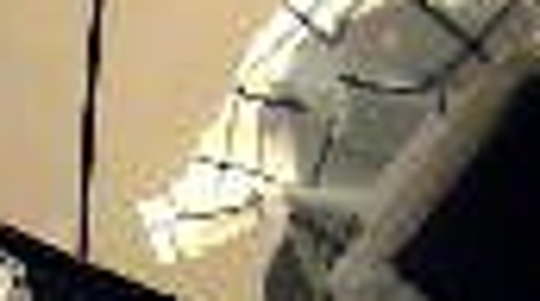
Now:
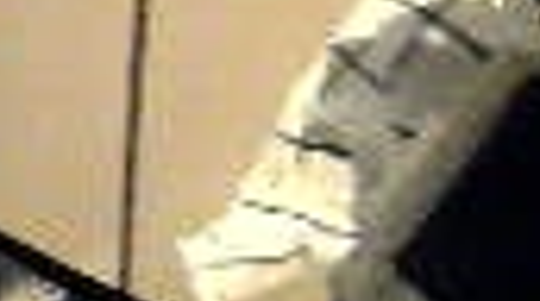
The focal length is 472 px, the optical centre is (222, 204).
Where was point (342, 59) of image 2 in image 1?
[295, 15]
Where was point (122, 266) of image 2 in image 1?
[80, 235]
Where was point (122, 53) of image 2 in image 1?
[79, 17]
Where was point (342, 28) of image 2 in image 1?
out of view
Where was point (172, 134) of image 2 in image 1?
[128, 97]
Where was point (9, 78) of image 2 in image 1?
out of view
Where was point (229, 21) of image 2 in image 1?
out of view
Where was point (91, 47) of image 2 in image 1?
[48, 12]
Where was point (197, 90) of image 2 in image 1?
[153, 52]
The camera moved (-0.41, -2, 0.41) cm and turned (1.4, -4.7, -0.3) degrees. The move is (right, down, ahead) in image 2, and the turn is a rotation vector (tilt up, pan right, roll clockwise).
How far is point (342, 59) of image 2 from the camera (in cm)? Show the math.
In image 1: (295, 15)
Lens distortion: too large to triangulate
Depth ≈ 24.7 cm
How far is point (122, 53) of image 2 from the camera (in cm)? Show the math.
In image 1: (79, 17)
Lens distortion: too large to triangulate
Depth ≈ 34.3 cm
